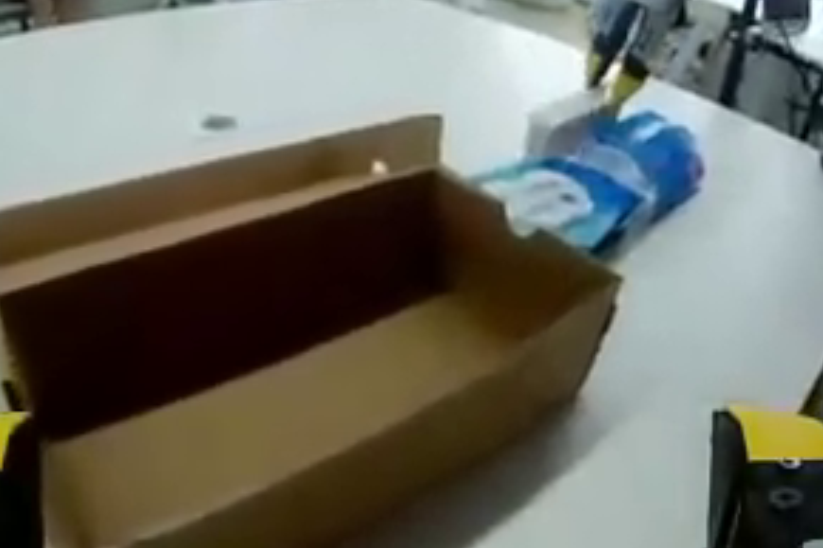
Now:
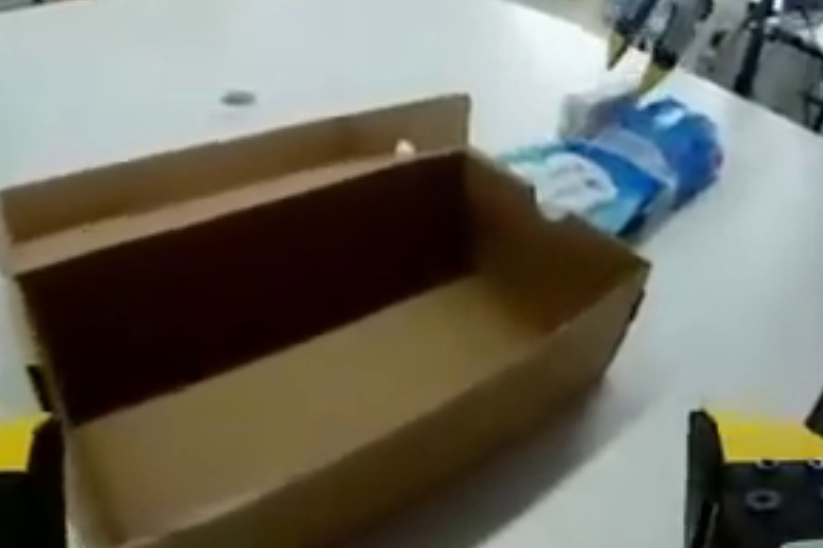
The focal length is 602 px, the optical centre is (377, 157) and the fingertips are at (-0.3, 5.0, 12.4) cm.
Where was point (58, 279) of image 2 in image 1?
[35, 300]
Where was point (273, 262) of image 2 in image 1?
[245, 282]
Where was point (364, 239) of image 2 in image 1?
[336, 259]
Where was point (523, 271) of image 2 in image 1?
[495, 287]
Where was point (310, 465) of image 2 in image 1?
[271, 478]
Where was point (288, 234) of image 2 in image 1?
[262, 254]
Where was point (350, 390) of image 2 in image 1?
[322, 407]
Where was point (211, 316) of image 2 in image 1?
[185, 336]
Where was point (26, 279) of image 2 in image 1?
[5, 300]
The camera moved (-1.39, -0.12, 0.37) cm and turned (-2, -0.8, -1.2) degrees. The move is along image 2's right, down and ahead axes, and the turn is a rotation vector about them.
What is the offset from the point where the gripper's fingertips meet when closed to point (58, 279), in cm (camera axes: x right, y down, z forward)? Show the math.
In image 1: (35, 300)
Lens distortion: too large to triangulate
Depth ≈ 25.7 cm
Right of the camera ≈ -15.4 cm
Down from the camera ≈ 5.9 cm
Offset = (right, down, depth) - fingertips = (-15.4, 5.9, 25.7) - (-0.3, 5.0, 12.4) = (-15.1, 0.9, 13.3) cm
Is that point where the fingertips would close? no
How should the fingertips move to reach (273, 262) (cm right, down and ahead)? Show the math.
In image 1: (245, 282)
Lens distortion: too large to triangulate
Depth ≈ 33.2 cm
Right of the camera = (x - centre x) * depth / focal length = (273 - 377) * 33.2 / 602 = -5.7 cm
Down from the camera = (y - centre y) * depth / focal length = (262 - 157) * 33.2 / 602 = 5.8 cm
Offset = (right, down, depth) - fingertips = (-5.7, 5.8, 33.2) - (-0.3, 5.0, 12.4) = (-5.4, 0.8, 20.8) cm
Is that point where the fingertips would close? no
